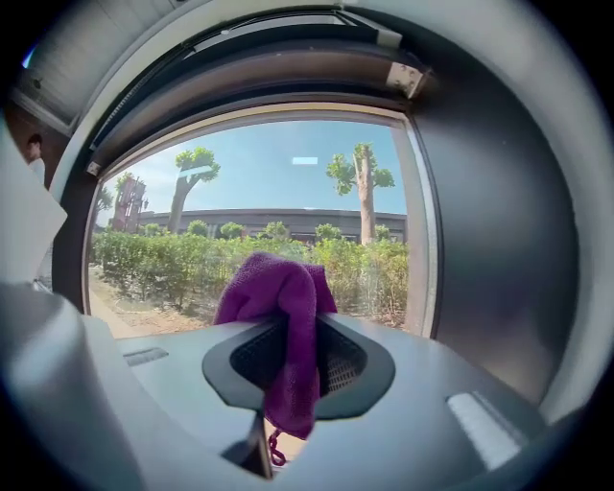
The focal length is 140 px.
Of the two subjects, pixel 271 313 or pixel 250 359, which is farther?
pixel 271 313

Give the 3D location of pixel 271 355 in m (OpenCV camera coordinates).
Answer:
(-0.020, 0.069, 0.074)

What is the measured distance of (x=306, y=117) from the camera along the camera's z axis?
181 millimetres

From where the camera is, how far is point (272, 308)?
9.6 centimetres

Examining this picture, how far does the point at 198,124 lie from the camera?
0.556ft

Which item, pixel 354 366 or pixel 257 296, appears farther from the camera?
pixel 257 296

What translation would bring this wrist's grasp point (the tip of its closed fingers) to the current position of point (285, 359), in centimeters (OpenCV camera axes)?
(-0.7, 3.1, -2.0)

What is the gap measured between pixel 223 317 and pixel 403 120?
31.1cm

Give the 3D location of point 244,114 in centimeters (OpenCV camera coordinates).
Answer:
(-9.4, -19.6, 17.0)

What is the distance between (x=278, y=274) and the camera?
100mm

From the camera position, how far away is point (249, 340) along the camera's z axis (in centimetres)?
6.0

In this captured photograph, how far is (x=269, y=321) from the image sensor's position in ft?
0.271

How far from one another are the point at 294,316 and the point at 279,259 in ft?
0.138

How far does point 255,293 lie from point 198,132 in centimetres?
29.5

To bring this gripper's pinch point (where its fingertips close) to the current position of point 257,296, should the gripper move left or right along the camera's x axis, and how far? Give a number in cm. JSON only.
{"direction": "left", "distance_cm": 2.6}

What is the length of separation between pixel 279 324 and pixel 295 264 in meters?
0.042

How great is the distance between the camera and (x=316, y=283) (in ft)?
0.342

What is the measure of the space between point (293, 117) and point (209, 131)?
149mm

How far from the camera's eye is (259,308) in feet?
0.304

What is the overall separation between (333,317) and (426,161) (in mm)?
189

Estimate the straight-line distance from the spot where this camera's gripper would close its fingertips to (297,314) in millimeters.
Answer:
13

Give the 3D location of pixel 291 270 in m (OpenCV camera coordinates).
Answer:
(-0.010, 0.020, 0.102)

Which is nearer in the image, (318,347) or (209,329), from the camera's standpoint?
(209,329)

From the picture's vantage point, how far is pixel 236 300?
0.090 m
